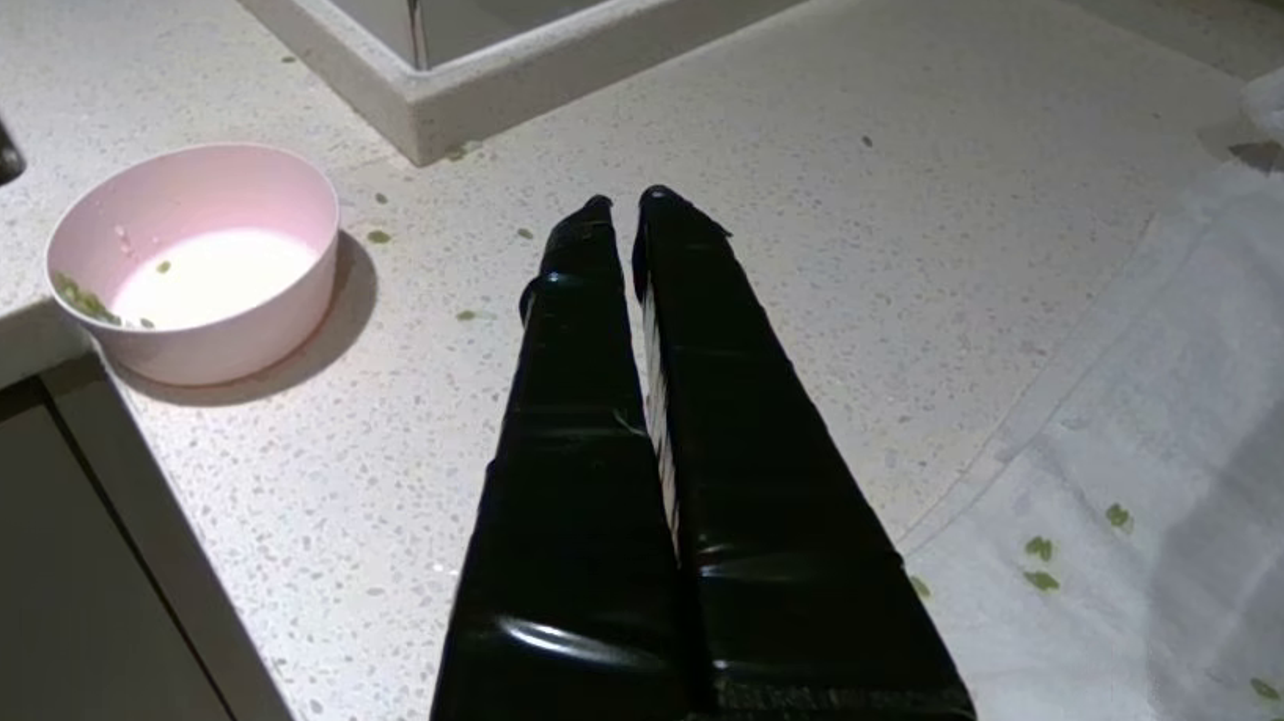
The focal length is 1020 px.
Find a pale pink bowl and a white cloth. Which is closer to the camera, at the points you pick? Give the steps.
Pale pink bowl: at (198, 236), depth ≈ 48.1 cm
White cloth: at (1210, 421), depth ≈ 38.9 cm
Compare the depths: 38.9 < 48.1
Closer: white cloth
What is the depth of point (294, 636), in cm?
34.0
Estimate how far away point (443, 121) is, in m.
0.520
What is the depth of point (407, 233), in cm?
48.7
